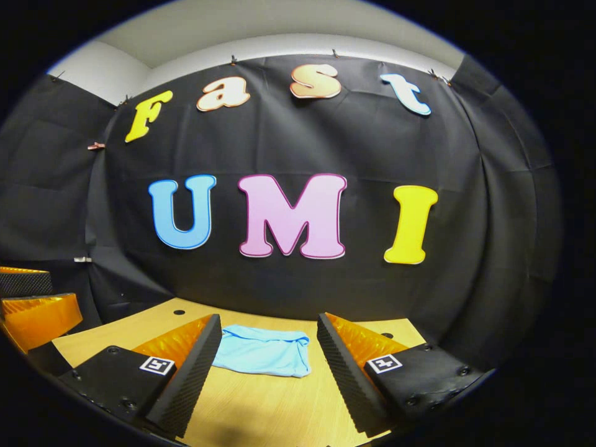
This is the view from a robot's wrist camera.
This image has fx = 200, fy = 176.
Estimate the distance from the camera to pixel x=185, y=203. Measure in centimeters. Tell me briefly.
Answer: I'd estimate 68.7 centimeters.
the depth at pixel x=166, y=241? Measure in centimeters. Tell me briefly.
Answer: Looks like 69.2 centimeters.
What's the distance to the shirt at pixel x=263, y=351 from the camera position? Measure in centimeters. Tell me briefly.
Answer: 48.3 centimeters, roughly.
how much further back is pixel x=208, y=168 compared to pixel x=229, y=361
Measure in centimeters. Tell me briefly.
Answer: Approximately 27.5 centimeters.
So how far away from us is pixel x=405, y=341 in this picture? Measure in centimeters. Tell me briefly.
Answer: About 50.0 centimeters.
